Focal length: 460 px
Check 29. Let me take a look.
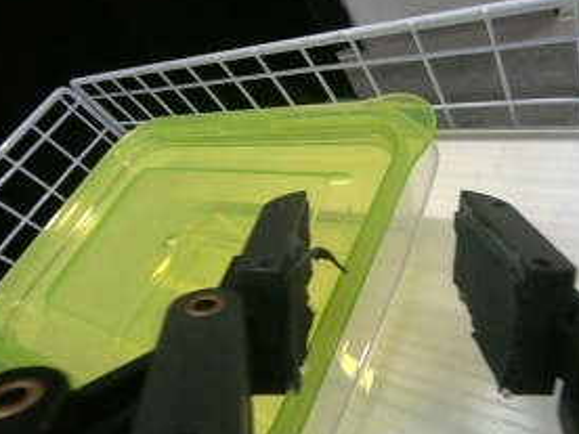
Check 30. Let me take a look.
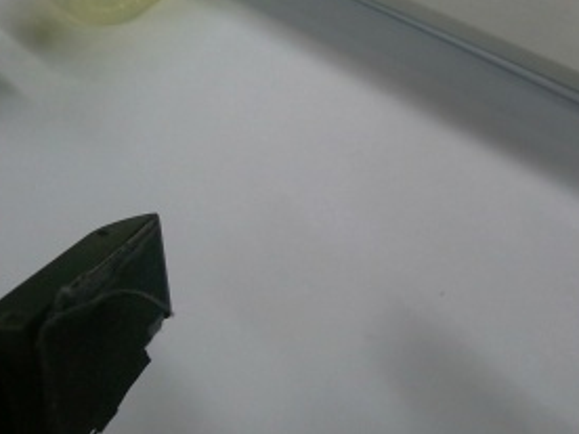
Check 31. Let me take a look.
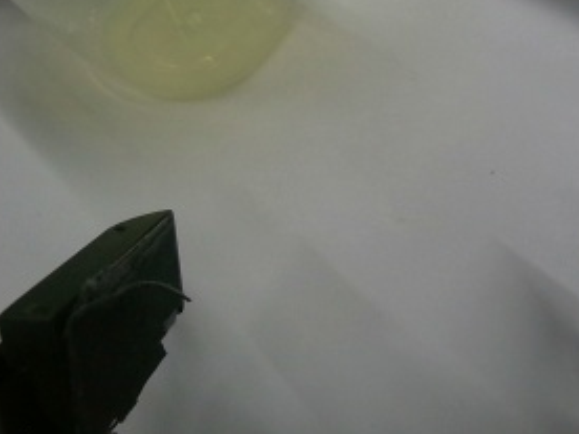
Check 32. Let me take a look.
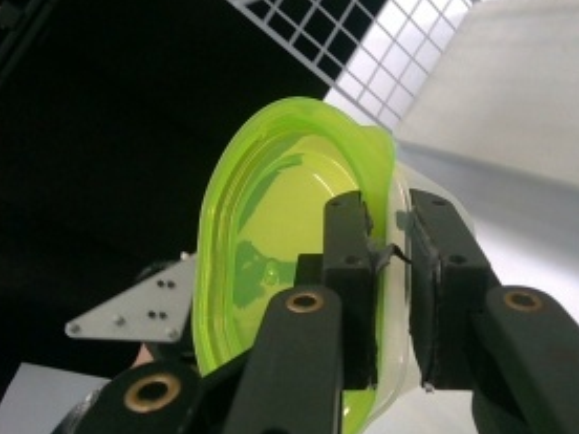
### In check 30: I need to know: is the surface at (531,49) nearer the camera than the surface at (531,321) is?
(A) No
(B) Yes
(A) No

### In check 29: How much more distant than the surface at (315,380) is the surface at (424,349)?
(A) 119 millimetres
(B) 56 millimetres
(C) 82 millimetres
(B) 56 millimetres

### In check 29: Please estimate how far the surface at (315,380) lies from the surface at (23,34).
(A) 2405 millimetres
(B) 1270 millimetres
(B) 1270 millimetres

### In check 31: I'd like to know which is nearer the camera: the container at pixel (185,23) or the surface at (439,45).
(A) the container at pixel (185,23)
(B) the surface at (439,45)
(B) the surface at (439,45)

